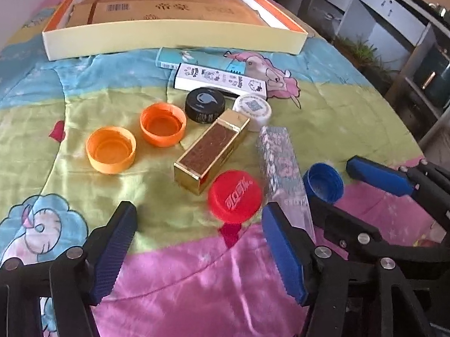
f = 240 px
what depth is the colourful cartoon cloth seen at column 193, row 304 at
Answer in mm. 94 millimetres
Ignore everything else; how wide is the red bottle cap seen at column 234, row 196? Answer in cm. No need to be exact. 3 centimetres
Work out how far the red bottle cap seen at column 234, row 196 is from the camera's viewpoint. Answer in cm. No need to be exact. 12 centimetres
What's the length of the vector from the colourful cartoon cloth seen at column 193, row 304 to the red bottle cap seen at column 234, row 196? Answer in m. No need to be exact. 0.06 metres
